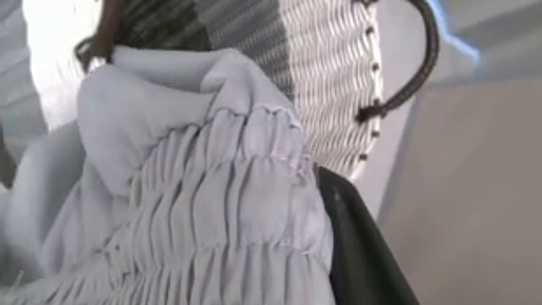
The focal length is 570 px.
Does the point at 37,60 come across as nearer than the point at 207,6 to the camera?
Yes

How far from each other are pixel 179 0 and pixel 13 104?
0.314 meters

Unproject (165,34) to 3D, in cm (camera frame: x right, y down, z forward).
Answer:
(-15.2, -16.9, 82.4)

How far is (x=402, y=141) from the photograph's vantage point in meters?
1.302

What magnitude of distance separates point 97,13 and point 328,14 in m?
0.309

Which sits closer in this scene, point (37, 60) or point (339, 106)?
point (37, 60)

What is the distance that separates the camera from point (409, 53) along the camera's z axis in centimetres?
136.4

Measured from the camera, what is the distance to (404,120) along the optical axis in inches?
52.38

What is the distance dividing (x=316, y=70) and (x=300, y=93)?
0.034m

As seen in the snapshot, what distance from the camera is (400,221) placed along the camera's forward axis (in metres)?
1.173

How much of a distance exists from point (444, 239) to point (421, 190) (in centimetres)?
13.3

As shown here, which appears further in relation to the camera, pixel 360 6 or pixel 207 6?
pixel 207 6

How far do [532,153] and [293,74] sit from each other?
2.007 feet

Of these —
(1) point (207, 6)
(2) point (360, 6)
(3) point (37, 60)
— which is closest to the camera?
(3) point (37, 60)

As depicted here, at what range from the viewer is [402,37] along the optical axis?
1.358m

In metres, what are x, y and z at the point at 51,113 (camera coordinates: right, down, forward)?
(-0.194, -0.035, 0.497)

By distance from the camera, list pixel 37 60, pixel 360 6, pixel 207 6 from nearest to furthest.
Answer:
pixel 37 60, pixel 360 6, pixel 207 6

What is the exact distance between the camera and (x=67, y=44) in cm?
43.4

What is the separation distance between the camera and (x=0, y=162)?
0.683 meters

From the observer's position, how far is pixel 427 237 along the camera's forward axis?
111.3cm

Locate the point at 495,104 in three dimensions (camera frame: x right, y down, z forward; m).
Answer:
(0.465, -0.099, 1.204)

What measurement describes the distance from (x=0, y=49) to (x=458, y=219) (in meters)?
0.859

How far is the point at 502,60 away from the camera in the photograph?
1.431 m
